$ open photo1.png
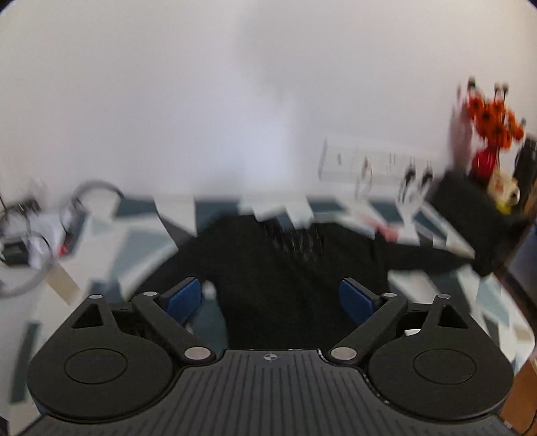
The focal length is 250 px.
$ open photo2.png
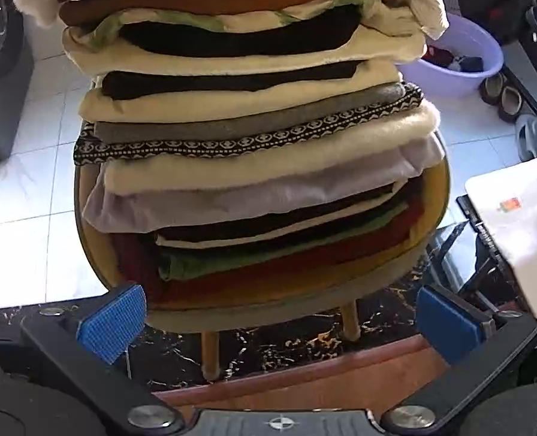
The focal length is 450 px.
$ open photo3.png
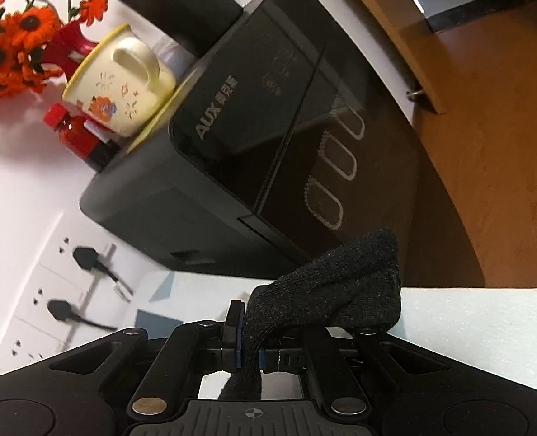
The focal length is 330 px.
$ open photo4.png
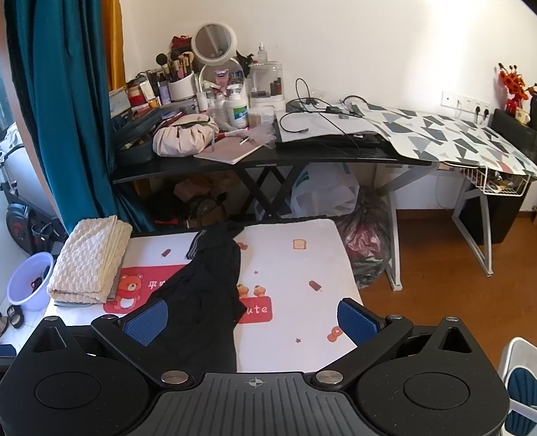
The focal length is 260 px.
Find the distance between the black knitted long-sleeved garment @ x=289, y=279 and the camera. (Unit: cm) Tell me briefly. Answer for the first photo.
Roughly 38.3 cm from the viewpoint.
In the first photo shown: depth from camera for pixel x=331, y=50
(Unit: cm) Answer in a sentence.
The camera is 42.3 cm from pixel x=331, y=50.
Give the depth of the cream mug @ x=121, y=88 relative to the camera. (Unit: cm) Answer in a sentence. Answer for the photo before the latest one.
I'd say 28.8 cm.
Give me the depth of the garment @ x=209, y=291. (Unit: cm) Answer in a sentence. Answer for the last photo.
It's roughly 66.0 cm from the lens.
